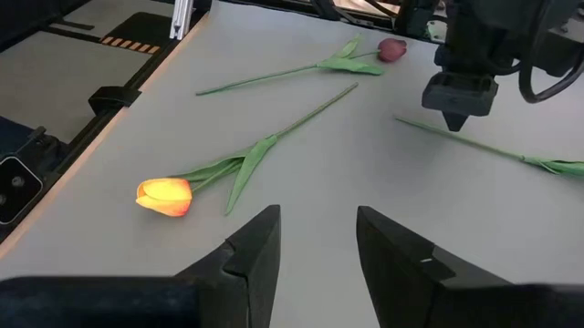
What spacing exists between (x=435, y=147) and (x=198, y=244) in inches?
11.31

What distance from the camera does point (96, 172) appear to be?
0.915 feet

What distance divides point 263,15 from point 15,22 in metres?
2.08

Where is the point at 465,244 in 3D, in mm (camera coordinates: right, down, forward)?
(161, 74, 273)

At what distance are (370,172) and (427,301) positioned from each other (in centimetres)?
26.3

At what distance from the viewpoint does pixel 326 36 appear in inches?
18.63

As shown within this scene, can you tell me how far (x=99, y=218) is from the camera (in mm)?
250

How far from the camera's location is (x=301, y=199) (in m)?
0.29

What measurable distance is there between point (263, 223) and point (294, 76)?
13.95 inches

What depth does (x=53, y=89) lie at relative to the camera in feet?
4.89

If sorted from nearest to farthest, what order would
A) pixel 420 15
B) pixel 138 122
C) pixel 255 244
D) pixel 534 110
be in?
pixel 255 244 < pixel 138 122 < pixel 534 110 < pixel 420 15

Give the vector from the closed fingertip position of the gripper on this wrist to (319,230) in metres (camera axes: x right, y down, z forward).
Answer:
(0.014, 0.041, 0.158)

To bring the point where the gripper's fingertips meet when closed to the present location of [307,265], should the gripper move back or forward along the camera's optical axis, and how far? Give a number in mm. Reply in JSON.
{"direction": "forward", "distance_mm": 136}

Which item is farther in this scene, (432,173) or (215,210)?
(432,173)

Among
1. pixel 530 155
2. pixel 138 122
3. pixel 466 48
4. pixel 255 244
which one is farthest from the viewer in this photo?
pixel 530 155

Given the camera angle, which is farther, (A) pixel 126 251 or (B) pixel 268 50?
(B) pixel 268 50

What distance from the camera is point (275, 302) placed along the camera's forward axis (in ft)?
0.74

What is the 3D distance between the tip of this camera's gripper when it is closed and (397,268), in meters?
0.04

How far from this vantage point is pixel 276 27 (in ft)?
1.58

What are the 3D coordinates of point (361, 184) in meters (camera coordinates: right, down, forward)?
(0.071, 0.020, 0.306)

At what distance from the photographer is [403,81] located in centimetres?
43.3

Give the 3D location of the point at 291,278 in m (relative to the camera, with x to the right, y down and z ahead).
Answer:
(-0.001, 0.091, 0.237)

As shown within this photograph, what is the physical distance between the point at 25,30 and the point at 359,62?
90.33 inches

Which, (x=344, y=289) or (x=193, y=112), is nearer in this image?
(x=344, y=289)

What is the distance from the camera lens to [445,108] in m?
0.27

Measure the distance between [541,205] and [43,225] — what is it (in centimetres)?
48.0

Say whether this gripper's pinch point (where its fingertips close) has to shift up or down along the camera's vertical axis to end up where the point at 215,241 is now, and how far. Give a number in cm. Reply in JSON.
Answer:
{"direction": "down", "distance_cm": 4.7}
